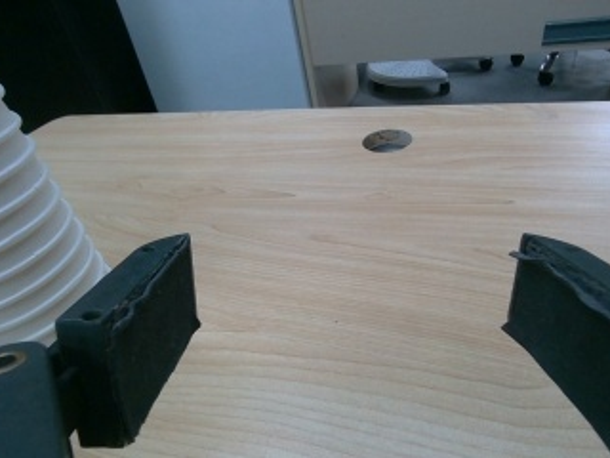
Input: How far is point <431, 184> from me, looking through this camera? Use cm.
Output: 34.0
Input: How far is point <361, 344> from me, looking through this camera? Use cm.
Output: 23.1
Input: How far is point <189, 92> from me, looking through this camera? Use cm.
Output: 181.7
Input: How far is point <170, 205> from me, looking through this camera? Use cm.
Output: 39.0
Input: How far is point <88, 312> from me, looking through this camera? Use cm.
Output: 6.5
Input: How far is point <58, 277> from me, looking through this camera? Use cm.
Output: 22.0
